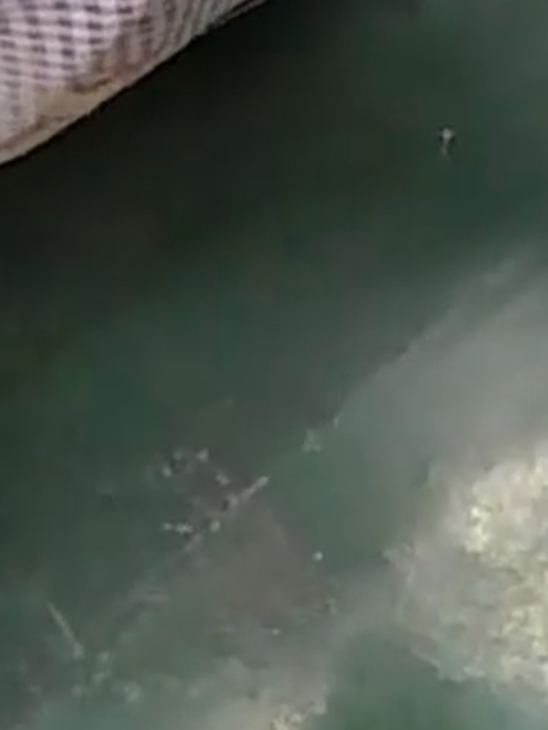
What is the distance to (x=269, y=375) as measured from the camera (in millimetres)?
564

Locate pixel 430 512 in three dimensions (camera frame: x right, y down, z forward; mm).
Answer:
(63, 59, 544)

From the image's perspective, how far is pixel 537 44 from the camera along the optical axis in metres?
0.60

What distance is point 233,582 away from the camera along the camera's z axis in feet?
1.79

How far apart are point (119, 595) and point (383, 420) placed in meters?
0.13

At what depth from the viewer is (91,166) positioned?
59.2 cm

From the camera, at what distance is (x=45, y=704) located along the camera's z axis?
1.776 feet

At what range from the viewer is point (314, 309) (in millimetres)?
571

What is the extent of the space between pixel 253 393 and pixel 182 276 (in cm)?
6.0

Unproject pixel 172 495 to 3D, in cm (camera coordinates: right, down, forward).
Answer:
(-4.0, 5.2, 55.6)

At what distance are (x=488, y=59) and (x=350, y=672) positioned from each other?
0.28m

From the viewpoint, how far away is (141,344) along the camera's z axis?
0.57 meters

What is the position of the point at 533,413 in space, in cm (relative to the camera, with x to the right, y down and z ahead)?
(10.8, 2.0, 55.1)

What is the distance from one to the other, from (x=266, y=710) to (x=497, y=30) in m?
0.31

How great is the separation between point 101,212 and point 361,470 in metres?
0.16

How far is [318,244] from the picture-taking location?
0.58m

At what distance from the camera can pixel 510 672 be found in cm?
52.4
